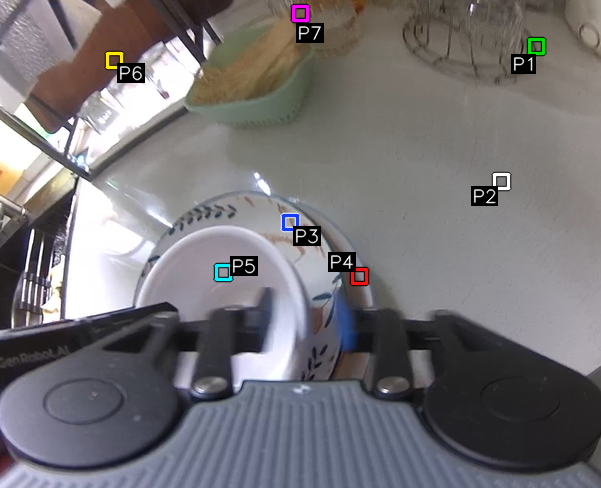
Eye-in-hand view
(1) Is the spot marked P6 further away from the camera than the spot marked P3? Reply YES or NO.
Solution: YES
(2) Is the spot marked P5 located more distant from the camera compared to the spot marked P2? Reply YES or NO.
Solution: NO
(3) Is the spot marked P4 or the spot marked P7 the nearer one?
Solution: The spot marked P4
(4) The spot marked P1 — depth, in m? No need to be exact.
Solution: 0.23 m
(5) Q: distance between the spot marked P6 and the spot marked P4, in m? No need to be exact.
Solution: 0.46 m
